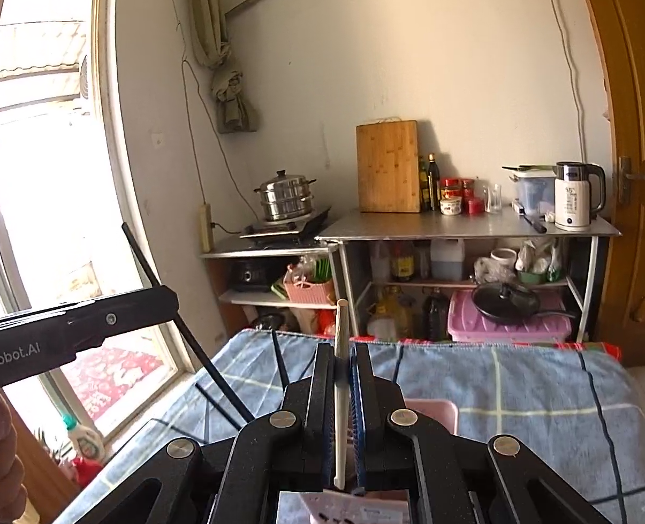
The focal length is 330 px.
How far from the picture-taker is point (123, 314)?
131mm

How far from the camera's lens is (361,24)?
1342 mm

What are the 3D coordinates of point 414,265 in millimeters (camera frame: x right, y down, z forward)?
(447, 15, 1561)

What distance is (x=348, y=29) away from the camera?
54.10 inches

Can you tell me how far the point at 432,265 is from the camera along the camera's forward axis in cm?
150.8

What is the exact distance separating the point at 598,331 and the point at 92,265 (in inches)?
188.22

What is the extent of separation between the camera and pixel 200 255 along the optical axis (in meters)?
1.583

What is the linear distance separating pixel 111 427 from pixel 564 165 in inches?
83.88

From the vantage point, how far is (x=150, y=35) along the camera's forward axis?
3.745 ft

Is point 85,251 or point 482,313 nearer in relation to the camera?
point 482,313

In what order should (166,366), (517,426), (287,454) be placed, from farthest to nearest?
(166,366) → (517,426) → (287,454)

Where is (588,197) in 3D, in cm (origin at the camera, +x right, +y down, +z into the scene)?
(91.9, -23.5, 85.3)

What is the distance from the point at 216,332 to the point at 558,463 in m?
1.682

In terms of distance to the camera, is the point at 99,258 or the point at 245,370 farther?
the point at 99,258

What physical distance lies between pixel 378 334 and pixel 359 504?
54.60 inches

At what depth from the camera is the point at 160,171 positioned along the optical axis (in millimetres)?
1349

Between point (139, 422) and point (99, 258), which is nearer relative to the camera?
point (139, 422)

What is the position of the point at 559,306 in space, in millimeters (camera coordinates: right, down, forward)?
(1032, 189, 1162)

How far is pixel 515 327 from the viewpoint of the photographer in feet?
3.715

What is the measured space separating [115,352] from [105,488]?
2.151m

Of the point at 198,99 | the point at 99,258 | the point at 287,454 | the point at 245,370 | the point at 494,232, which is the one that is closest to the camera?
the point at 287,454

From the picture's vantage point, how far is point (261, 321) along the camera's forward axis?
5.852 ft

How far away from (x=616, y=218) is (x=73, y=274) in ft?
15.613
